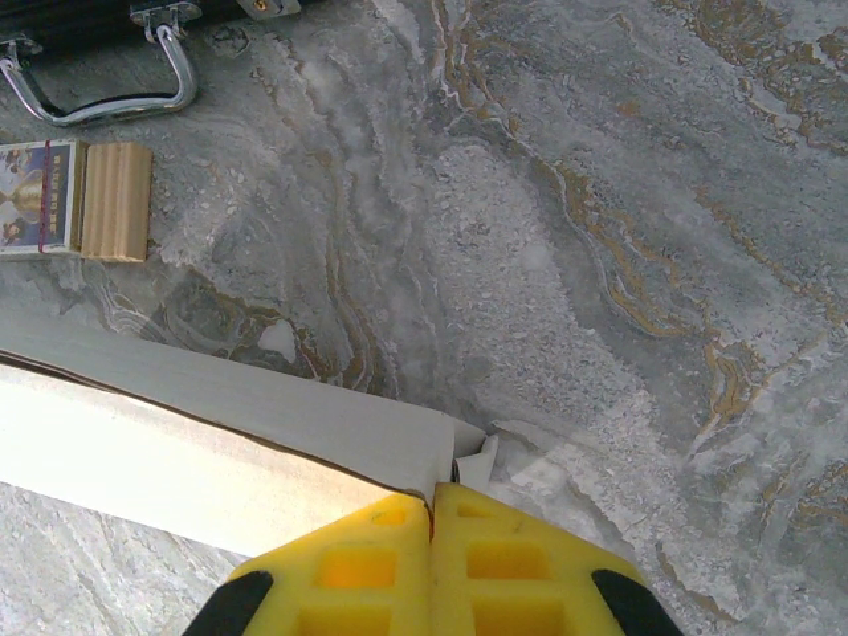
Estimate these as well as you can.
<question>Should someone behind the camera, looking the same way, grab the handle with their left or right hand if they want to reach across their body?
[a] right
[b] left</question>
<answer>[a]</answer>
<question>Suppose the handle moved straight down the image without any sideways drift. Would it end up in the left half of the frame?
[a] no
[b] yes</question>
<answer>[b]</answer>
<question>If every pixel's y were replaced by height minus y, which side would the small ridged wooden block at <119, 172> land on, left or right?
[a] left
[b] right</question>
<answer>[a]</answer>
